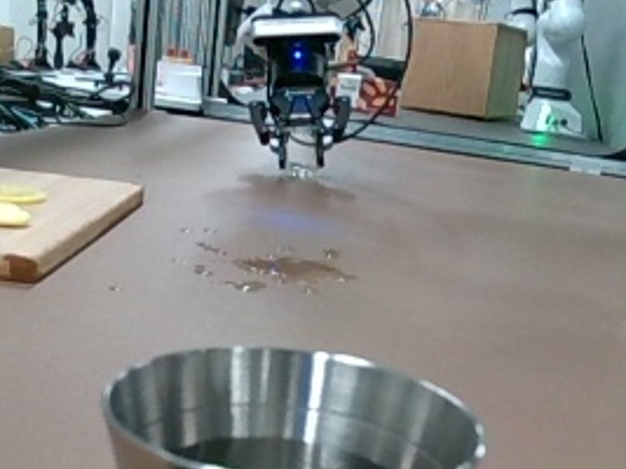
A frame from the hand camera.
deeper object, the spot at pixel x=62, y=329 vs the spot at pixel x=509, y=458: the spot at pixel x=62, y=329
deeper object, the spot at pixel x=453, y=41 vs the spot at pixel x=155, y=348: the spot at pixel x=453, y=41
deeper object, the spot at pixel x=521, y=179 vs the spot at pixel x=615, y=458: the spot at pixel x=521, y=179
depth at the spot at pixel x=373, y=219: 0.974 metres
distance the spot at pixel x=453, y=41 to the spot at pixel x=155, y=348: 3.250 metres
